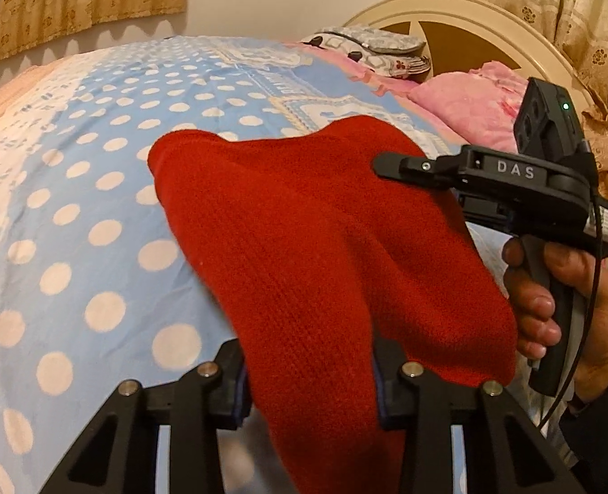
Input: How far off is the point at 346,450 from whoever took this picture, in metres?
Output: The depth is 0.073 m.
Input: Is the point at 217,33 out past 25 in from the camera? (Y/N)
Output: Y.
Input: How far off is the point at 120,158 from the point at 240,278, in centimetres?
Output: Straight line: 24.8 cm.
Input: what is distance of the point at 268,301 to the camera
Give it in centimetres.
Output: It's 9.3 cm away.
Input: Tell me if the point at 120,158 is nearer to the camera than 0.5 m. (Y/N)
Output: Y.
